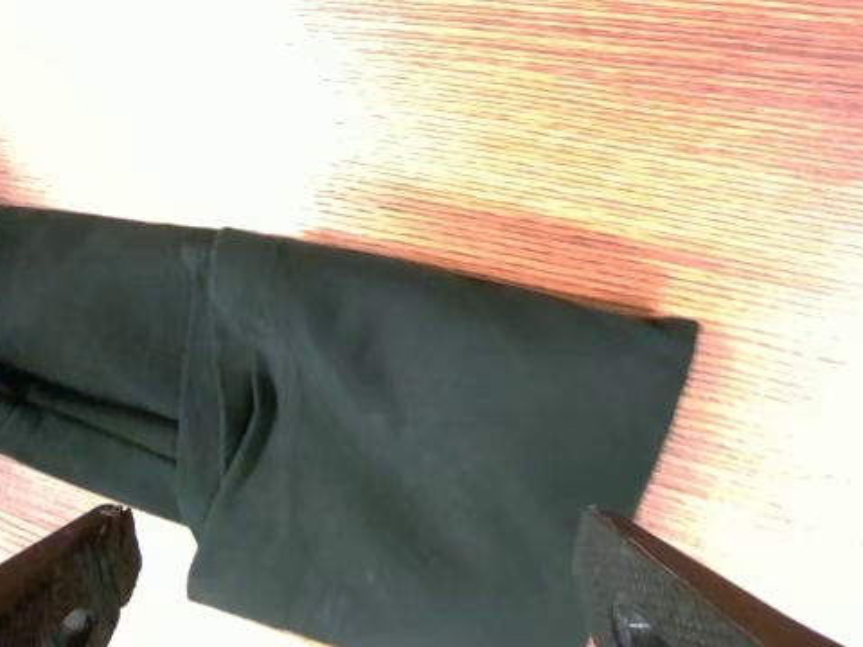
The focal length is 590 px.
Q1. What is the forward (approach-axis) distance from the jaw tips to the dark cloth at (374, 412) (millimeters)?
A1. 103

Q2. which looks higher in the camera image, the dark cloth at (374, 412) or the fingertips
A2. the dark cloth at (374, 412)

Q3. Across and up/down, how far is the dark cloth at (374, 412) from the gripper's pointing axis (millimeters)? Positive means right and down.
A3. [6, 44]

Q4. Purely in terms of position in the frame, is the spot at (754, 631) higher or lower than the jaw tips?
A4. lower

